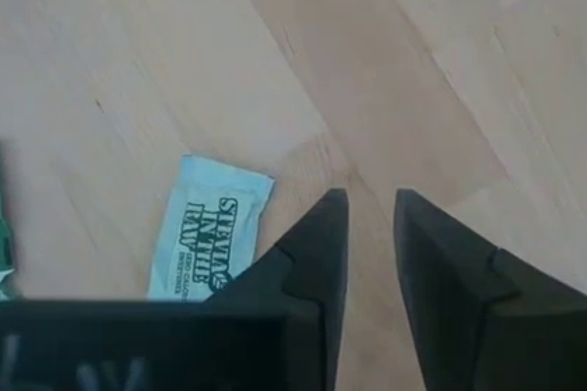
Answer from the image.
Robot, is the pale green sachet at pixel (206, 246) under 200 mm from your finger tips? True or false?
true

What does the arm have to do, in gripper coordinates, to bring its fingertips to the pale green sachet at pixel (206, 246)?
left 52 mm, down 36 mm, forward 41 mm

